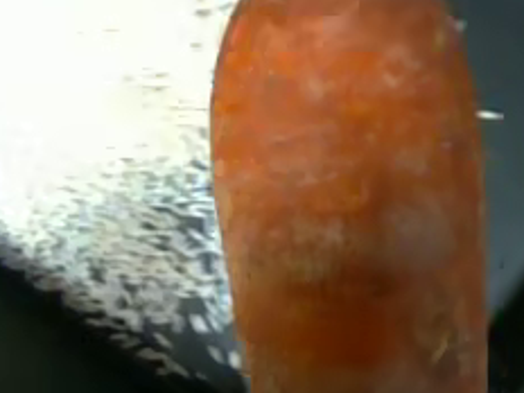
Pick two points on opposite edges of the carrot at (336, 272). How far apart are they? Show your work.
Real size ≈ 2.5 cm
Endpoints: (232, 278), (482, 265)
Size in pixels = √((482 - 232)² + (278 - 265)²) = 250 px
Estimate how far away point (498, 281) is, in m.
0.217
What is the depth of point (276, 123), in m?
0.067
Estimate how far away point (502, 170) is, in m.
0.211
